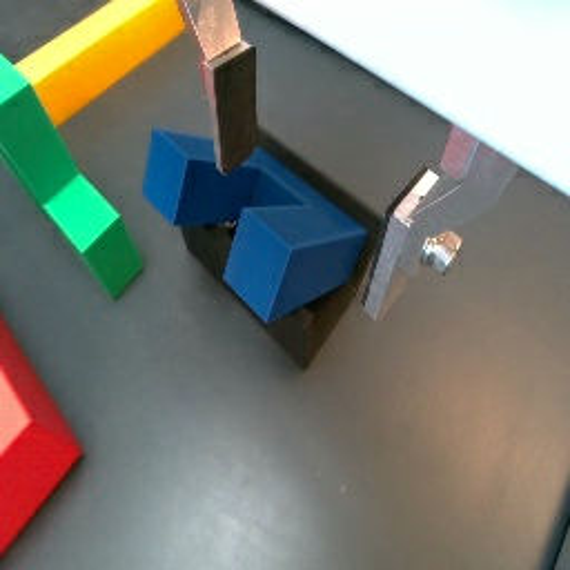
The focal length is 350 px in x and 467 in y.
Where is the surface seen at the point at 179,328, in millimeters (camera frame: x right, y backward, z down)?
(-70, -247, 22)

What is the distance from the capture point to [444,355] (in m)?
0.229

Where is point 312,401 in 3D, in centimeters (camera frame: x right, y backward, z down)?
(2.2, -22.1, 5.4)

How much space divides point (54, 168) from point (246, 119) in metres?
0.156

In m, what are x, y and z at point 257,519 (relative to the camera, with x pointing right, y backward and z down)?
(-0.012, -0.195, 0.098)

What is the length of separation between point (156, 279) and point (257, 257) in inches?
5.16

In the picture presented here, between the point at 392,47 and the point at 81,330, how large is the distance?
0.824ft

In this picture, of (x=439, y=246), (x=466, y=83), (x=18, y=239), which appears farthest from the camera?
(x=18, y=239)

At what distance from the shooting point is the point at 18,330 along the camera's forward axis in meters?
0.253

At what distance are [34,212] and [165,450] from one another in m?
0.209

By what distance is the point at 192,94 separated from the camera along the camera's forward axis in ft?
1.169

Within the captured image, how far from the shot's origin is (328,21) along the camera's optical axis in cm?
8.1

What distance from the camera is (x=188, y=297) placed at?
0.258m

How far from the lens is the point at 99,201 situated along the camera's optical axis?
0.240 meters

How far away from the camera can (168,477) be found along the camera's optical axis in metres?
0.207

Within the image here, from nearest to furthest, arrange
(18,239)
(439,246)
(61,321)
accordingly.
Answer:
(439,246), (61,321), (18,239)

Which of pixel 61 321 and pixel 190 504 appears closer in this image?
pixel 190 504

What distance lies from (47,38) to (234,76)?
14.35 inches

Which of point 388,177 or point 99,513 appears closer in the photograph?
point 99,513

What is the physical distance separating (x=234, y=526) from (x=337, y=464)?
0.211ft

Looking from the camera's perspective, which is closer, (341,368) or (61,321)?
(341,368)

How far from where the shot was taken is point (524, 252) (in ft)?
0.848

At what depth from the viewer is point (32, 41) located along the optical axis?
378 mm
